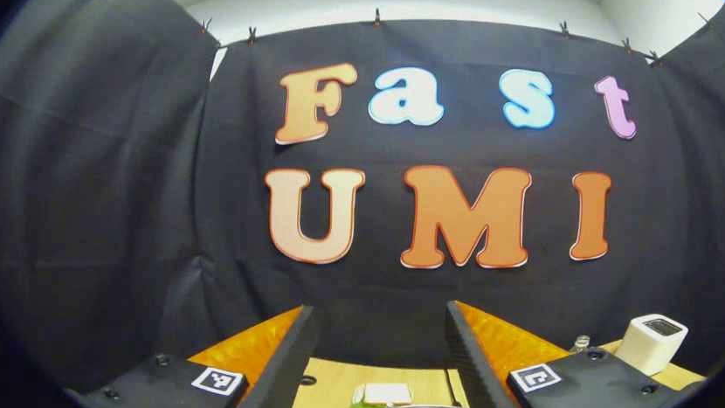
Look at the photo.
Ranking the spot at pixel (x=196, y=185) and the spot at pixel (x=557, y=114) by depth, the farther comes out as the spot at pixel (x=196, y=185).
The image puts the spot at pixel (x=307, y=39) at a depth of 73.0 cm.
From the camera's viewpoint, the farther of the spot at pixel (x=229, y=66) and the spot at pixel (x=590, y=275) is the spot at pixel (x=229, y=66).
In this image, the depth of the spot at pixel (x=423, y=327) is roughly 65.2 cm.
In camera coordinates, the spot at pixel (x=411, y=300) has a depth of 65.5 cm.
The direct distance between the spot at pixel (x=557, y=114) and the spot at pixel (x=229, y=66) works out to 102.2 cm.
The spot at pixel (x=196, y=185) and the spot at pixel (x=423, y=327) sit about 82.2 cm from each other.
